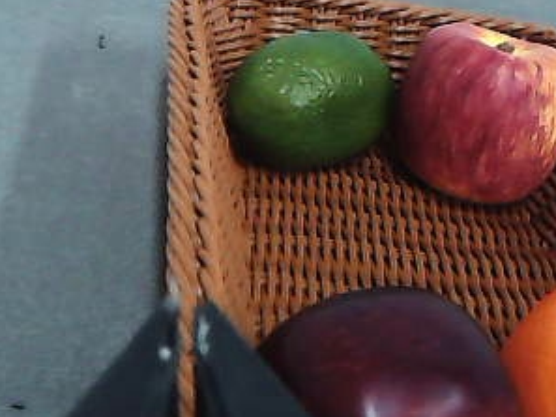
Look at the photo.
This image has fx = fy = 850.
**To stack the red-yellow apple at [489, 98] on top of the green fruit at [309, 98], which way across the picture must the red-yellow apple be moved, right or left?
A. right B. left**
B. left

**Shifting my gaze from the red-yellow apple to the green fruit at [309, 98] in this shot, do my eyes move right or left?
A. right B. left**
B. left

